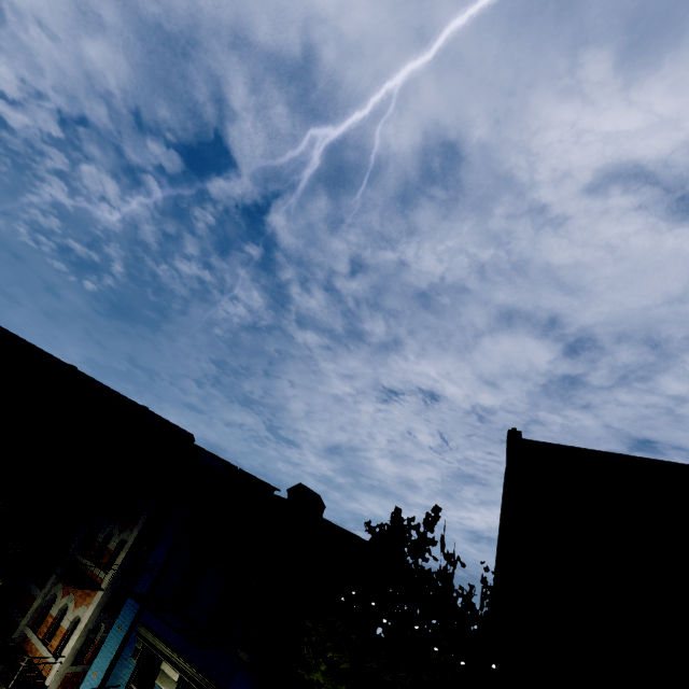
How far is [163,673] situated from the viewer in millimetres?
9641

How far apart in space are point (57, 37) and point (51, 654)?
11718 centimetres

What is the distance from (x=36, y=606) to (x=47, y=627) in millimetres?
1127

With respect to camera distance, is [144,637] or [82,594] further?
[82,594]

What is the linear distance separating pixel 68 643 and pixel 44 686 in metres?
1.03

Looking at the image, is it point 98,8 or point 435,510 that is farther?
point 98,8

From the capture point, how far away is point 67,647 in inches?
448

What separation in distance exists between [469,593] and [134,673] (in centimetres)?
1069

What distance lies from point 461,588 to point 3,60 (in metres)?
122

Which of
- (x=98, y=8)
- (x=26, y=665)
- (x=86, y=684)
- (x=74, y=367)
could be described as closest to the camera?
(x=86, y=684)

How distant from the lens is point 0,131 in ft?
261

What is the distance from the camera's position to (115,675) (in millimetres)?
10211

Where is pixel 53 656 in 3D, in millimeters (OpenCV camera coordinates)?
(-9259, 9909, 10953)

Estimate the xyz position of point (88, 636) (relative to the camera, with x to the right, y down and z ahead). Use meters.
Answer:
(-8.91, 10.19, 12.01)

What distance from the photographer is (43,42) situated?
76.9 m

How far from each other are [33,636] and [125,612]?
4587mm

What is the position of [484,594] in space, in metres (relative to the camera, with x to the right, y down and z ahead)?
(2.79, 4.96, 6.83)

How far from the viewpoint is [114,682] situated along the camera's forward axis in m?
10.1

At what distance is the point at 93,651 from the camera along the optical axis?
11984 millimetres

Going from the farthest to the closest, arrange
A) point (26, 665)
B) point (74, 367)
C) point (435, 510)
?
point (74, 367) → point (26, 665) → point (435, 510)

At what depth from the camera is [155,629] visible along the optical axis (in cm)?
1055

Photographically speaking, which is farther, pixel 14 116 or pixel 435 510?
pixel 14 116

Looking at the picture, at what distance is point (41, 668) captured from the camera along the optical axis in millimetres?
11492
